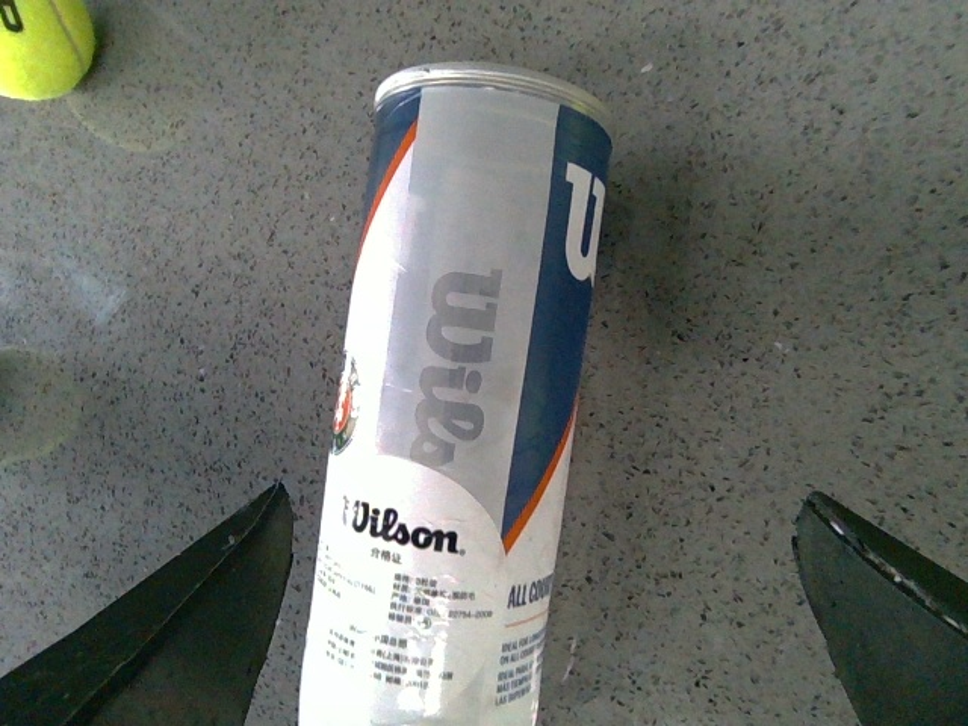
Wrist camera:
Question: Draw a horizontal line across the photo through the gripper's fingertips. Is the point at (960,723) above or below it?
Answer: The point at (960,723) appears below the gripper's fingertips in the photo.

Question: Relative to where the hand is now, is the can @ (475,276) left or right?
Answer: Left!

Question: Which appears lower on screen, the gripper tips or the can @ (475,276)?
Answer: In the shot, the gripper tips appear lower than the can @ (475,276).

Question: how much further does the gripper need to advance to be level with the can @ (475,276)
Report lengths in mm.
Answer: About 72 millimetres, forward only.

